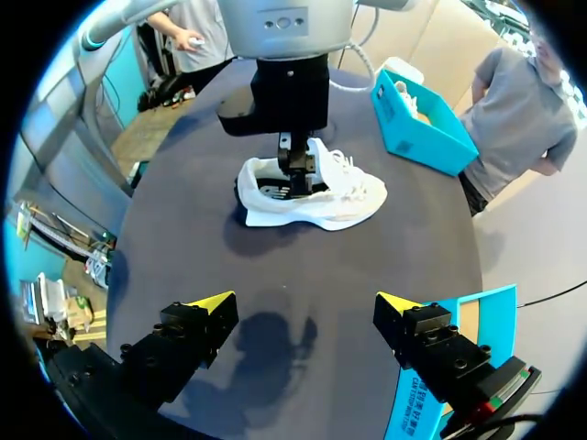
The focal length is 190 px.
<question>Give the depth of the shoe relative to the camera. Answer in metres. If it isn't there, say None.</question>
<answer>0.317 meters</answer>
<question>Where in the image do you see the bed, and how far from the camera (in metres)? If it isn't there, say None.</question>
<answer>None</answer>
